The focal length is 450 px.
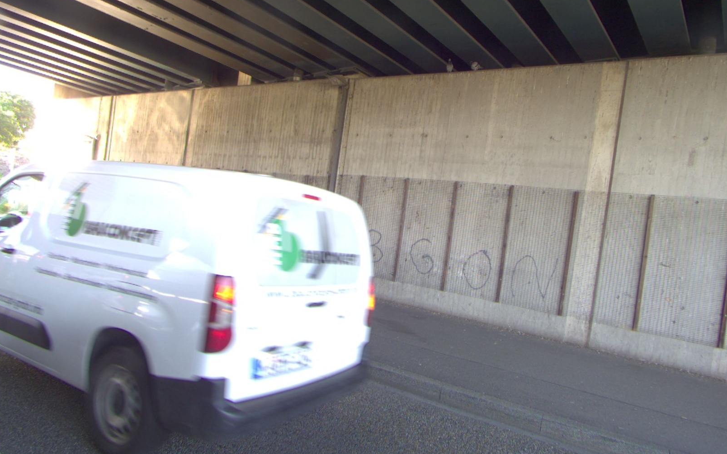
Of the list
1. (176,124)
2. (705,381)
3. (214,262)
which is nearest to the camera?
(214,262)

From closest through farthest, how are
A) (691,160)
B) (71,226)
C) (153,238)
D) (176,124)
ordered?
1. (153,238)
2. (71,226)
3. (691,160)
4. (176,124)

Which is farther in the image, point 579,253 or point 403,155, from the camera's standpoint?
point 403,155

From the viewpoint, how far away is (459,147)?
8.44 meters

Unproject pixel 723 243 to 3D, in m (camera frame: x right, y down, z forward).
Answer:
(5.08, 0.22, 6.11)

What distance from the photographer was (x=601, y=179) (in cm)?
707

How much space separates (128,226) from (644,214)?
6.92 m

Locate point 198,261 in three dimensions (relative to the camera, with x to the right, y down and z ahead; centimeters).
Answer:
(-91, 19, 251)

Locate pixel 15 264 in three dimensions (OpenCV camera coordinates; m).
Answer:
(-2.63, 0.27, 3.48)

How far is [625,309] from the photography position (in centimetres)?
670

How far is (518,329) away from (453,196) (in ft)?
8.52

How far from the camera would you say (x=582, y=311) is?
7.07 meters

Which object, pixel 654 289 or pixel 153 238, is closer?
pixel 153 238

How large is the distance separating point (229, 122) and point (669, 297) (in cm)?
1051

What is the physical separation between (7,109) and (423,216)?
8292 cm

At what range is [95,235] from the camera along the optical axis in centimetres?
305

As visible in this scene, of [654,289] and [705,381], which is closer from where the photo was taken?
[705,381]

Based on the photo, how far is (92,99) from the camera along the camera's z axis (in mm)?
16117

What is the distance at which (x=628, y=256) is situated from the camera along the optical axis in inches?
265

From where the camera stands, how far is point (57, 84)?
17023 mm

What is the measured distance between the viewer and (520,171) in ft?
25.5

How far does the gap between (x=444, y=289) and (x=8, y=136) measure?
7165cm

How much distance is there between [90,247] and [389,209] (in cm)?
655
